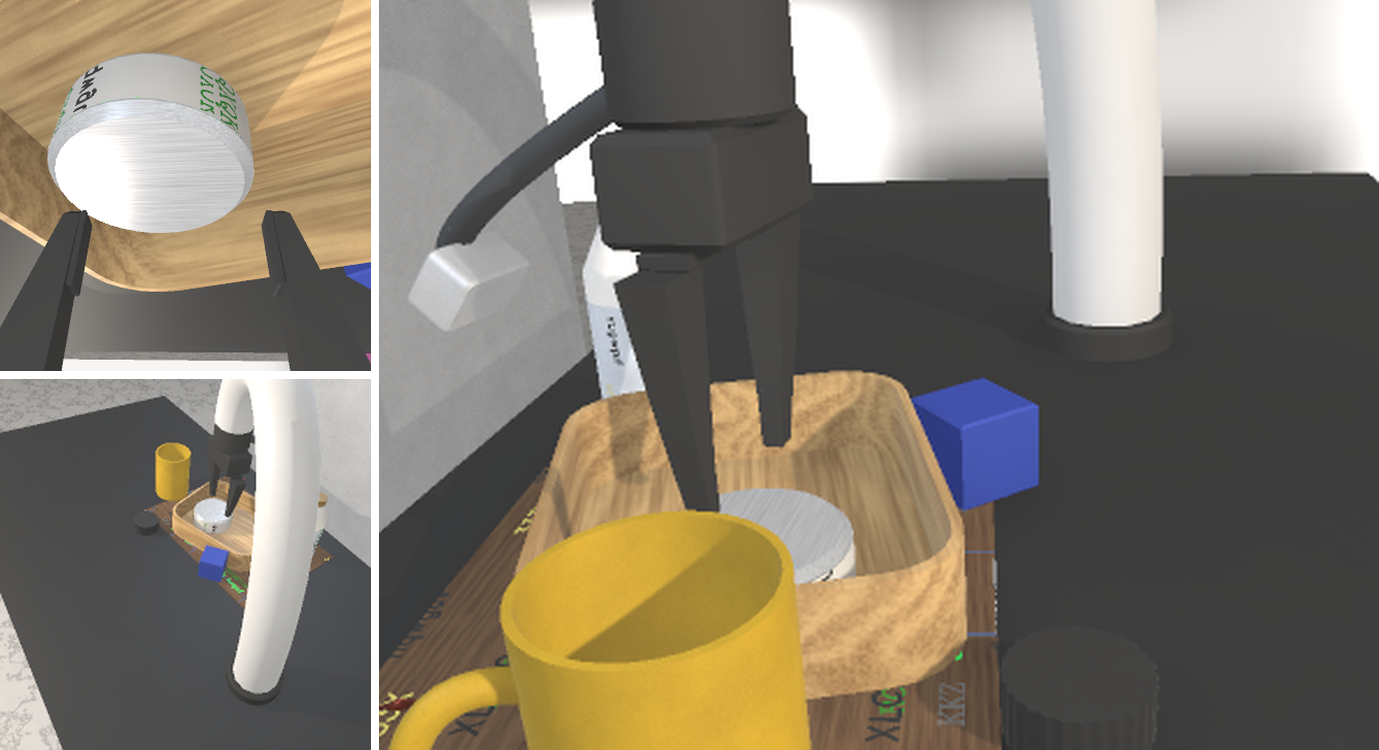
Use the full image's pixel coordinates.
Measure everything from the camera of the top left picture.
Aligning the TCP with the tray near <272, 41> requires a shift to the right.
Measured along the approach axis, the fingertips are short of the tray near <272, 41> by 5.2 centimetres.
